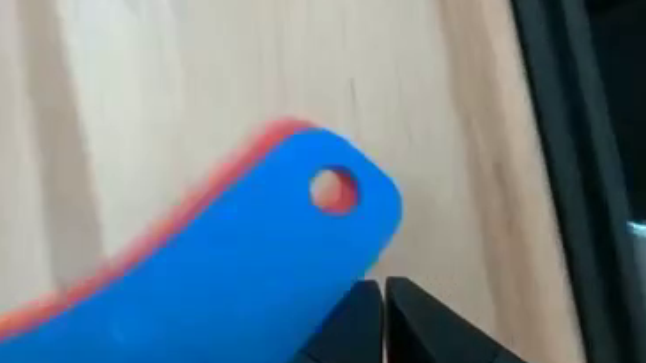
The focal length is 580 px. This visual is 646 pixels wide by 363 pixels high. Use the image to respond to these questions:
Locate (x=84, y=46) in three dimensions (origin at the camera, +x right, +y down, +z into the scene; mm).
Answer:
(-75, -42, 181)

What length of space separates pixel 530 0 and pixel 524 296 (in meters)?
0.093

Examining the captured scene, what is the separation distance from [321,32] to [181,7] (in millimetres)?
45

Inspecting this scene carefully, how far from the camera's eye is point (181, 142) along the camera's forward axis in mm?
178

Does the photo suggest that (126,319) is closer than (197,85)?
Yes

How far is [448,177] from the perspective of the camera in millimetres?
179

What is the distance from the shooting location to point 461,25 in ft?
0.609

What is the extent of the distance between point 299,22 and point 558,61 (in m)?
0.083

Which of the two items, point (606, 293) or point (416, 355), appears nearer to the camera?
point (416, 355)

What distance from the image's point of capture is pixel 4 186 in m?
0.175

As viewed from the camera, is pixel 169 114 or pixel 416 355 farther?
pixel 169 114

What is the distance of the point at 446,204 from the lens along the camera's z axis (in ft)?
0.584

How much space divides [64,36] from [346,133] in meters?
0.094

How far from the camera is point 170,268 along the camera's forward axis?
0.119m

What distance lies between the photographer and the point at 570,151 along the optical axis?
177 mm

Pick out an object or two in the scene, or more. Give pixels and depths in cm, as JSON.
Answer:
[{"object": "blue handle", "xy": [296, 234], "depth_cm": 12.3}]

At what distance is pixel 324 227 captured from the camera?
125 mm

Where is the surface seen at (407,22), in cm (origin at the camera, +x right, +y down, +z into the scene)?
(2.7, -5.1, 18.5)
